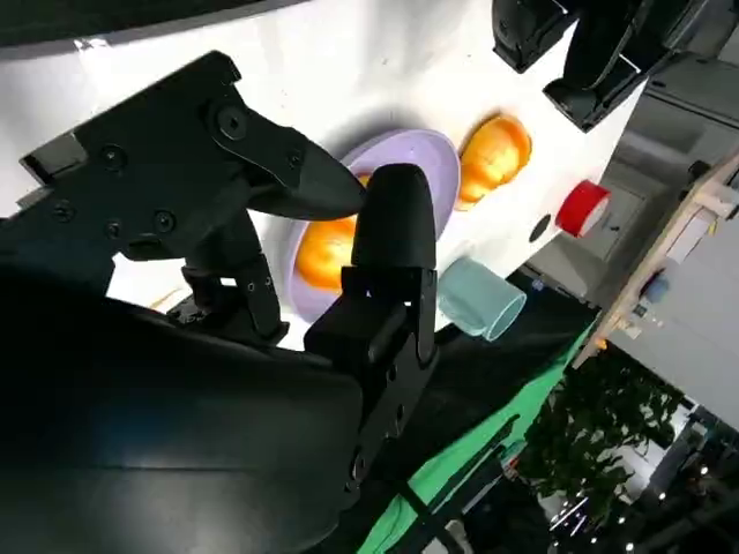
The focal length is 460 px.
Does the plate seen at (422, 156) fall at a range of less than 0.7 m from the camera? (Y/N)

Y.

How far would I have to move to get from the point at (310, 276) to the point at (201, 30) in a straight line (m)?

0.19 m.

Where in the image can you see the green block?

Can't see any green block.

Find the distance between the point at (639, 451) and the point at (81, 115). Answer in m.

5.02 m.

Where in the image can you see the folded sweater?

No folded sweater in view.

